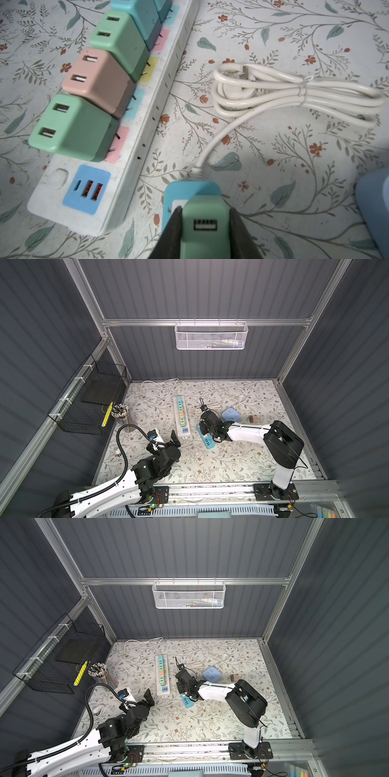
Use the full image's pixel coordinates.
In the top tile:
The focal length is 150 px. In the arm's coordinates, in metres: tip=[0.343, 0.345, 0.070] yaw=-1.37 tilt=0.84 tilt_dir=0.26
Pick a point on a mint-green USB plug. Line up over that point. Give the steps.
Mint-green USB plug: at (205, 229)
Where the gripper would land: (204, 216)
Offset right in the picture ≈ 0.001 m
Offset up in the picture ≈ -0.004 m
Picture right, in the arm's axes = (cos(yaw), sin(yaw)) = (cos(-1.37), sin(-1.37)) = (0.199, -0.980)
Picture up, in the arm's axes = (-sin(yaw), cos(yaw)) = (0.980, 0.199)
Move = offset right * picture right + offset up * picture up = 0.001 * (0.199, -0.980) + (-0.004) * (0.980, 0.199) = (-0.004, -0.002) m
New position = tip + move = (0.343, 0.345) + (-0.004, -0.002) = (0.339, 0.343) m
Length of the move = sqrt((-0.004)^2 + (-0.002)^2) = 0.004 m
Lined up before the move (within 0.02 m)? 0.004 < 0.02, so yes
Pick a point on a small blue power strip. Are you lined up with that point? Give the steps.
Small blue power strip: at (185, 188)
Where the gripper would land: (204, 216)
Offset right in the picture ≈ -0.018 m
Offset up in the picture ≈ 0.015 m
Picture right, in the arm's axes = (cos(yaw), sin(yaw)) = (cos(-1.37), sin(-1.37)) = (0.199, -0.980)
Picture up, in the arm's axes = (-sin(yaw), cos(yaw)) = (0.980, 0.199)
Move = offset right * picture right + offset up * picture up = -0.018 * (0.199, -0.980) + 0.015 * (0.980, 0.199) = (0.011, 0.021) m
New position = tip + move = (0.343, 0.345) + (0.011, 0.021) = (0.354, 0.366) m
Length of the move = sqrt(0.011^2 + 0.021^2) = 0.024 m
Lined up (within 0.02 m)? 0.024 >= 0.02, so no
